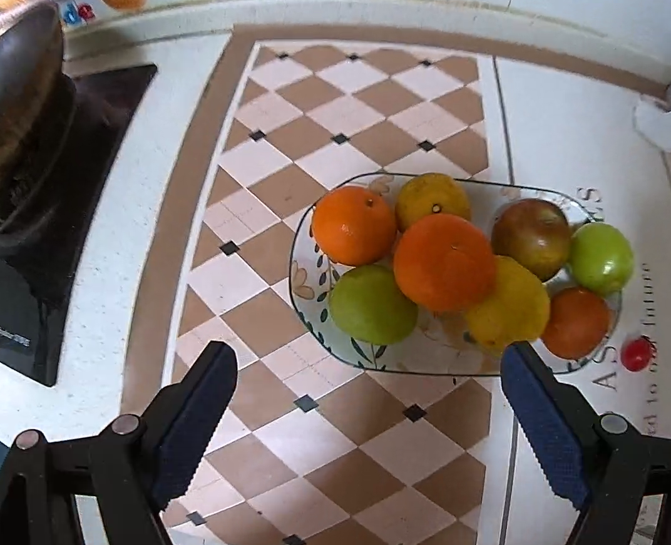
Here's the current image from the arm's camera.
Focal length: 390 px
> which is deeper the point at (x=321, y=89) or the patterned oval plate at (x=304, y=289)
the point at (x=321, y=89)
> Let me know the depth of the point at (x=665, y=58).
32.1 centimeters
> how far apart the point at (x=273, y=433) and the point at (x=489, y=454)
17.0 centimeters
